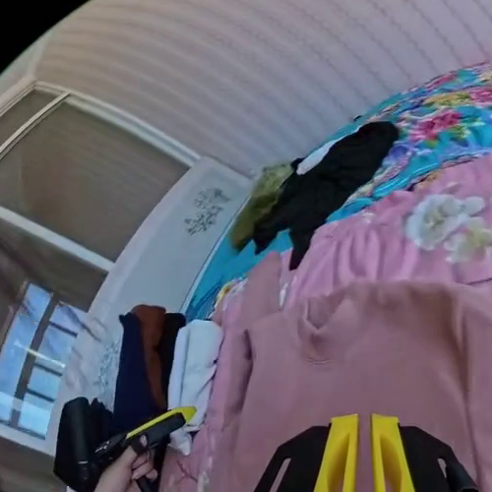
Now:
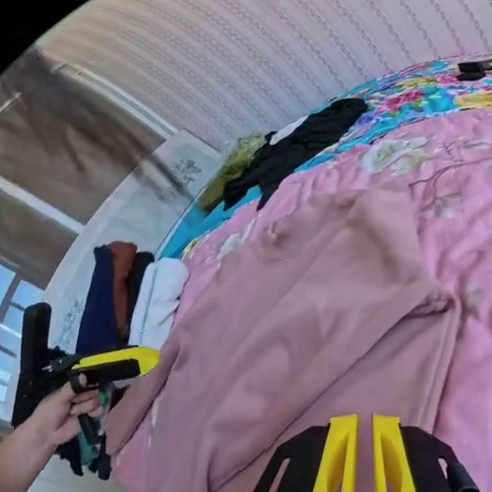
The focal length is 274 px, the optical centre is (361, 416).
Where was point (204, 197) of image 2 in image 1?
[234, 231]
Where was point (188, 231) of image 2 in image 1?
[220, 269]
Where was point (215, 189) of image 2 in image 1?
[245, 225]
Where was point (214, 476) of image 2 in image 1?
out of view
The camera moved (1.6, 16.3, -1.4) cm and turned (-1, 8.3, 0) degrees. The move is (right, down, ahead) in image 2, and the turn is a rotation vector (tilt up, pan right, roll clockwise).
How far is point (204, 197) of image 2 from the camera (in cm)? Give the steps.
Match in image 1: (234, 231)
Lens distortion: too large to triangulate
Depth ≈ 87.0 cm
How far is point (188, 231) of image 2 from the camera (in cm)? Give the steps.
Match in image 1: (220, 269)
Lens distortion: too large to triangulate
Depth ≈ 94.9 cm
